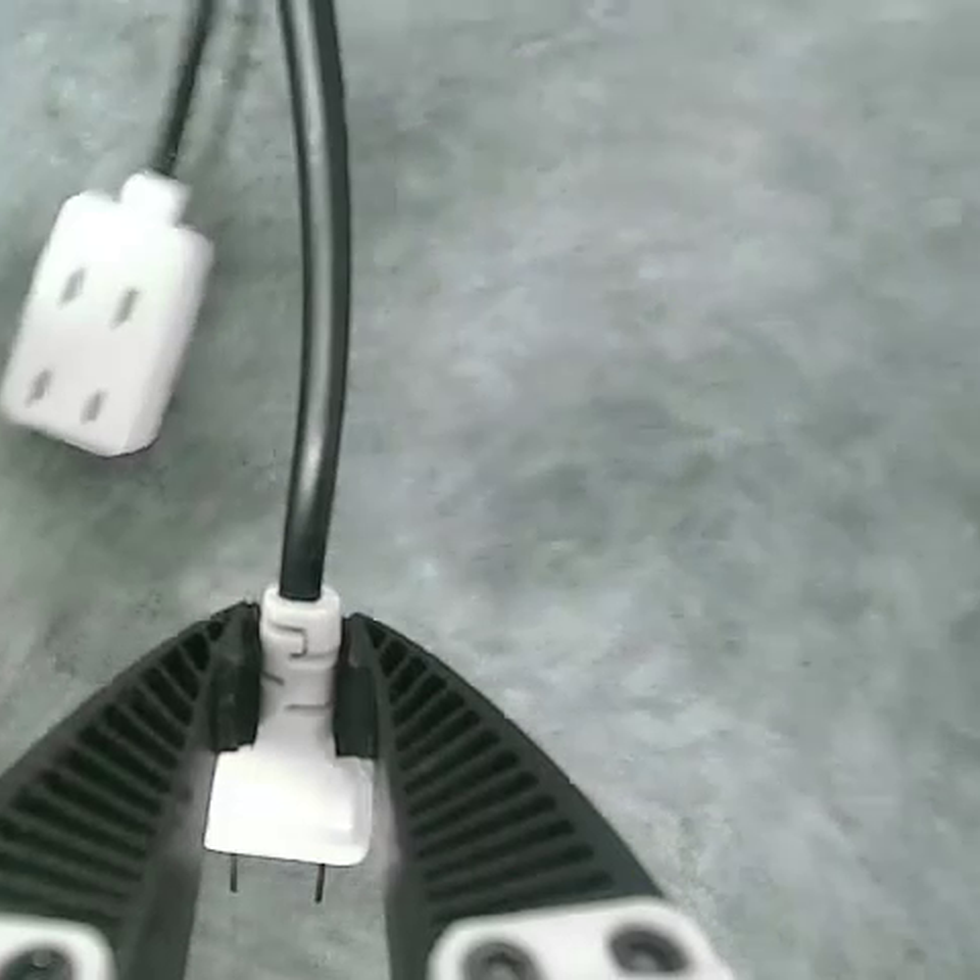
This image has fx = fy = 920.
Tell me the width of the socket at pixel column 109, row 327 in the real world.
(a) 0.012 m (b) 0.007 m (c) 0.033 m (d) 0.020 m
c

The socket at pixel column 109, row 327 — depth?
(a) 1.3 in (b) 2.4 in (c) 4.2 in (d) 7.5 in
d

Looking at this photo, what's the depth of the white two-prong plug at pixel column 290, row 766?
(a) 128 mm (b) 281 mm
a

